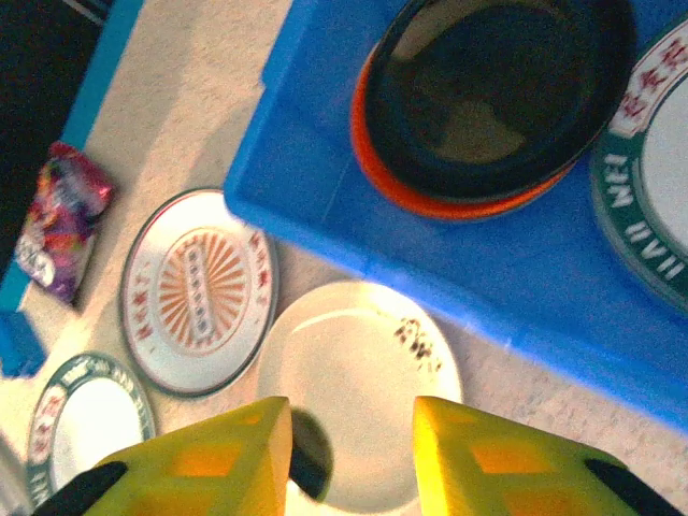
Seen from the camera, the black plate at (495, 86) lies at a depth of 0.244 meters.
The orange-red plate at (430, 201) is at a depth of 0.251 meters.
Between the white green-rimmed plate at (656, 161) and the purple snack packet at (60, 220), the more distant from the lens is the purple snack packet.
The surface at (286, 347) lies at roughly 0.316 meters from the camera.
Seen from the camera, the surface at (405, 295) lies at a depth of 0.188 meters.
